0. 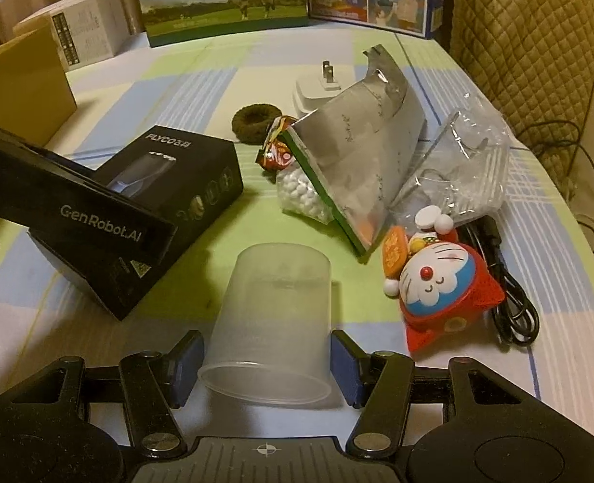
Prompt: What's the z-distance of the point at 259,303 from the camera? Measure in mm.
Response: 139 millimeters

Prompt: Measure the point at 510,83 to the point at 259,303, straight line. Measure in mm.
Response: 742 millimeters

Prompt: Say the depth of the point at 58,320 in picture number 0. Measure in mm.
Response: 188 millimeters

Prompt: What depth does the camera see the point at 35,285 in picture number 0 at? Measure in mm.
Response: 207 millimeters

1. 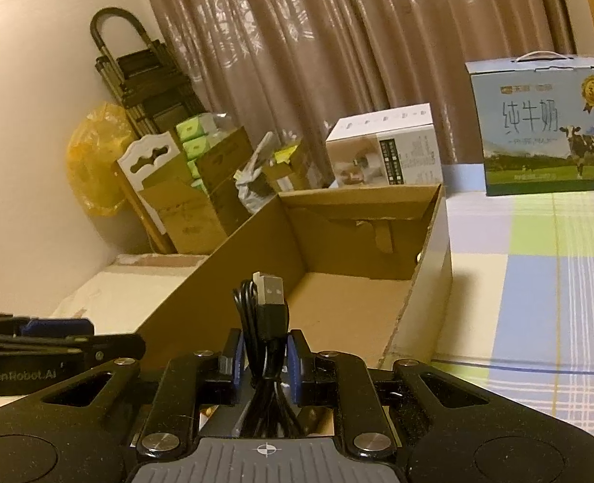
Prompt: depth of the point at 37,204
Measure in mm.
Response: 1246 millimeters

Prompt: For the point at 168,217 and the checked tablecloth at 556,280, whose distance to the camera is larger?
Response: The point at 168,217

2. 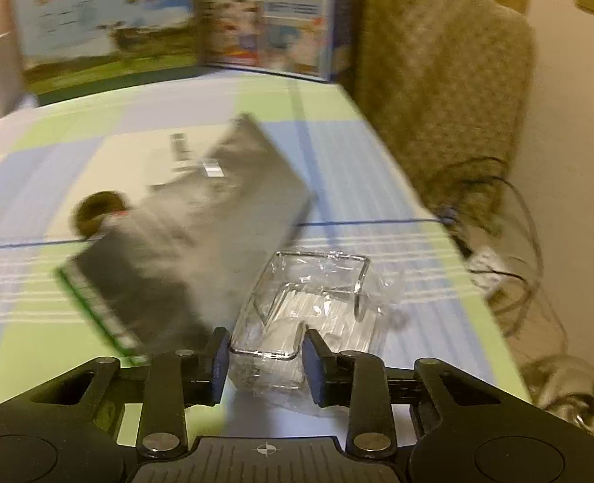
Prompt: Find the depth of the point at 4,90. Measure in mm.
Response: 426 millimeters

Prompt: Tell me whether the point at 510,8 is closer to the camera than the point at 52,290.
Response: No

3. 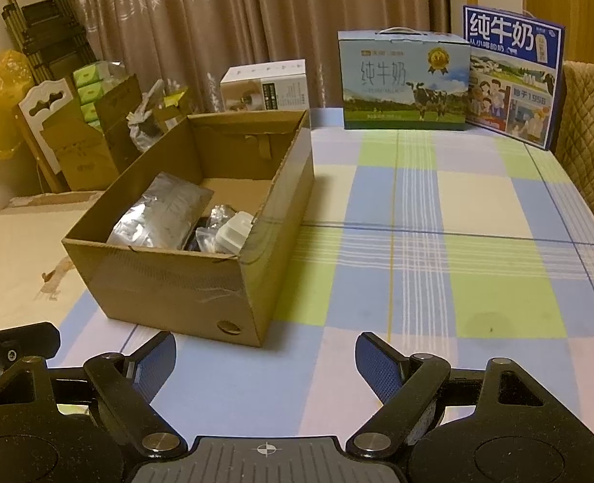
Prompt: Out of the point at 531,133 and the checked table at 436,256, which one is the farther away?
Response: The point at 531,133

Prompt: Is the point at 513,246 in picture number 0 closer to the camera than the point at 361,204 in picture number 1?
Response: Yes

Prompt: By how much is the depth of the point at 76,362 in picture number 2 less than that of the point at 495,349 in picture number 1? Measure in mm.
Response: 145 millimeters

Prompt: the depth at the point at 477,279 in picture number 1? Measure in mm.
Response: 399 millimeters

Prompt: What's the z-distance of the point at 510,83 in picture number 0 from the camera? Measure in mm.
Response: 598 millimeters

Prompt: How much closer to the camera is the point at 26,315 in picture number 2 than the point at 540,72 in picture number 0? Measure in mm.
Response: 390 millimeters

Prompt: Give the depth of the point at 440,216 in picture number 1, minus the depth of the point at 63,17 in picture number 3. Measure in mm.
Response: -1075 millimeters

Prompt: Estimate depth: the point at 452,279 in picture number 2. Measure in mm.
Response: 227 millimeters

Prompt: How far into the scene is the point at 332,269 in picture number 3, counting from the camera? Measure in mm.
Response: 450 millimeters

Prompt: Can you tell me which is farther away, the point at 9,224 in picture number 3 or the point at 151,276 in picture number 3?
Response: The point at 9,224 in picture number 3

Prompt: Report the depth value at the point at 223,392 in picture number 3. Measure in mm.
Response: 327 millimeters

